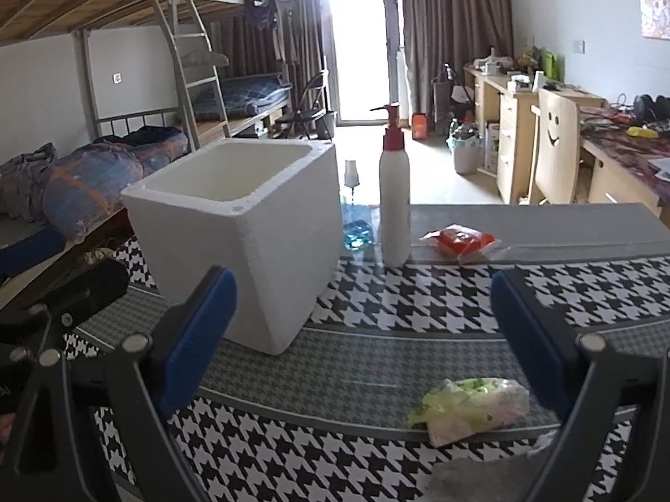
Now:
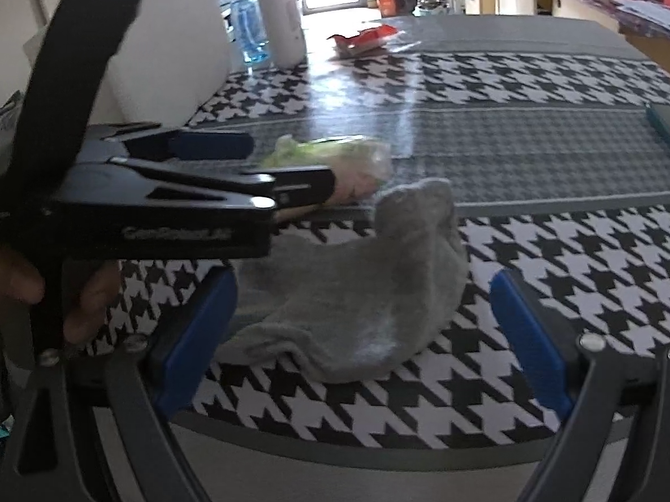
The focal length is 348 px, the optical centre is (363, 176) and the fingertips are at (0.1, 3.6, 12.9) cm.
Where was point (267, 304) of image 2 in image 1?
out of view
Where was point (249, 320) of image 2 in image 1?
out of view
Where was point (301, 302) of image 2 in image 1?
out of view
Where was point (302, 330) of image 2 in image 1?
out of view
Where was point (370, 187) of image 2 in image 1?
[513, 420]
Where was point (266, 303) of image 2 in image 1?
out of view
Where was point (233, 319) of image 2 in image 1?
out of view
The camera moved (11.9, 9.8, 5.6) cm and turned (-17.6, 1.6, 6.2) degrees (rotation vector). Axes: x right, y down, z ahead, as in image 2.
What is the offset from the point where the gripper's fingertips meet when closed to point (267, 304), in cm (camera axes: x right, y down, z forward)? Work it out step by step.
Same point in image 1: out of view, so can't triangulate
Depth ~ 14.1 cm
Right of the camera ~ -4.2 cm
Down from the camera ~ 5.6 cm
Offset = (right, down, depth) - fingertips = (-4.2, 5.6, 14.1) - (0.1, 3.6, 12.9) = (-4.3, 2.0, 1.2) cm
Would closing now pinch that exact spot? no
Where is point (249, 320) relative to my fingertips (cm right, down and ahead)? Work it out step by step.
Same point in image 1: out of view, so can't triangulate
Depth ~ 13.4 cm
Right of the camera ~ -4.9 cm
Down from the camera ~ 6.2 cm
Offset = (right, down, depth) - fingertips = (-4.9, 6.2, 13.4) - (0.1, 3.6, 12.9) = (-5.0, 2.6, 0.5) cm
Would closing now pinch that exact spot? no
